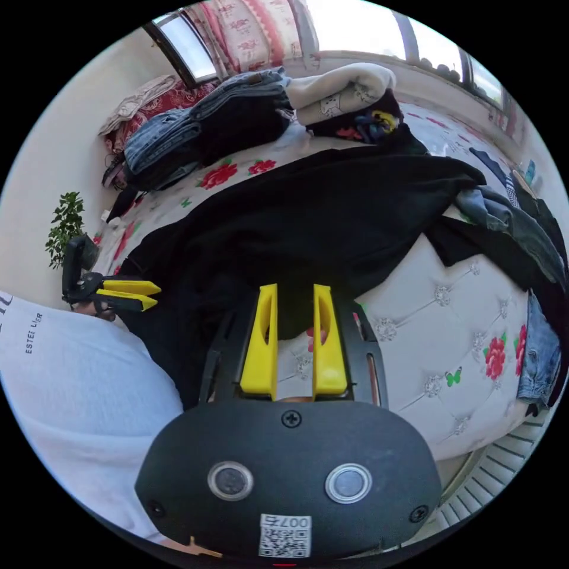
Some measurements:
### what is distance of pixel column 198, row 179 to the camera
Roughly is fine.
Maybe 45 centimetres.

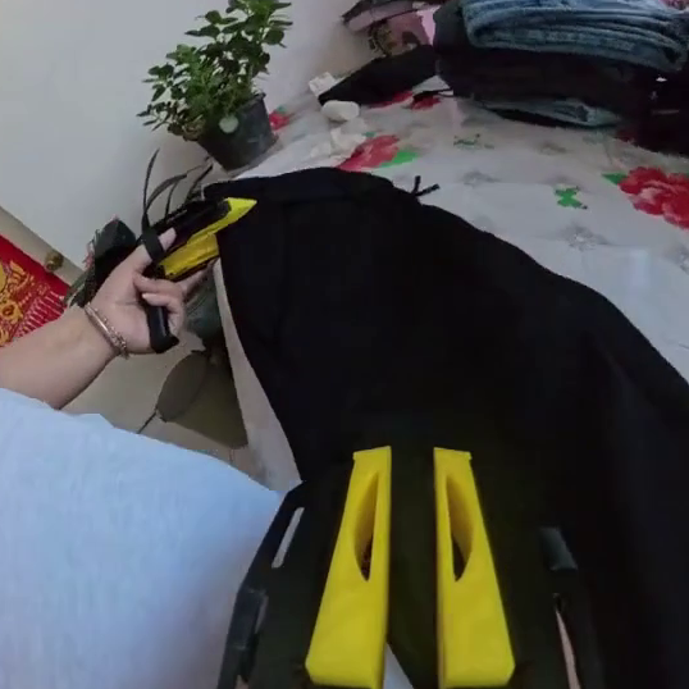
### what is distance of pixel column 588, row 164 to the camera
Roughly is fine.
Maybe 39 centimetres.

